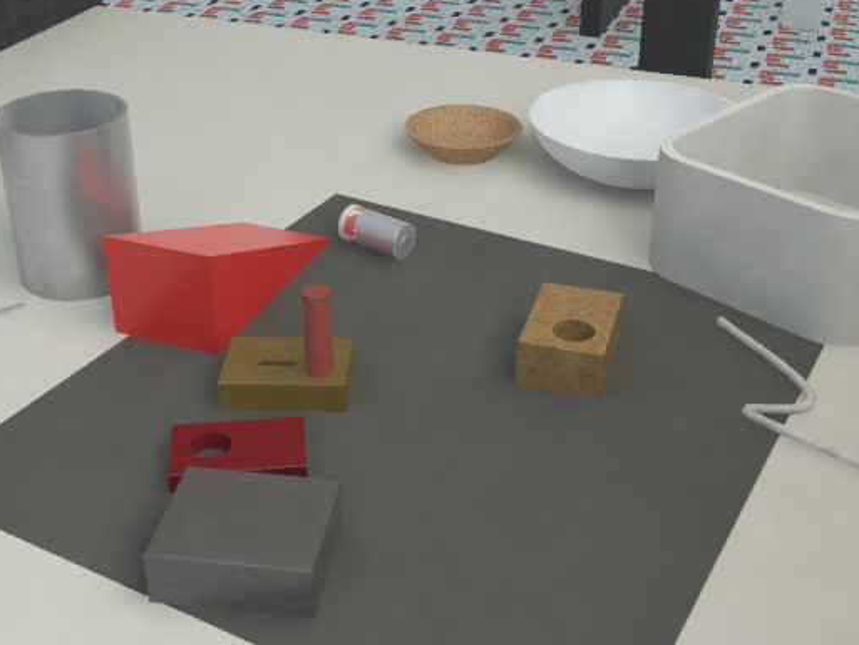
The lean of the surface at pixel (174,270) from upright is 0°.
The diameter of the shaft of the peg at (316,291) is 1.5 centimetres.
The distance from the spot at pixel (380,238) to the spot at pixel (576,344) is 19.2 centimetres.
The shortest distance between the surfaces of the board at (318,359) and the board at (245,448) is 1.9 centimetres.
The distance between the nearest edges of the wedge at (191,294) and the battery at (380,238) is 0.9 centimetres.
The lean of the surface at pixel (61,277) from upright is 0°.
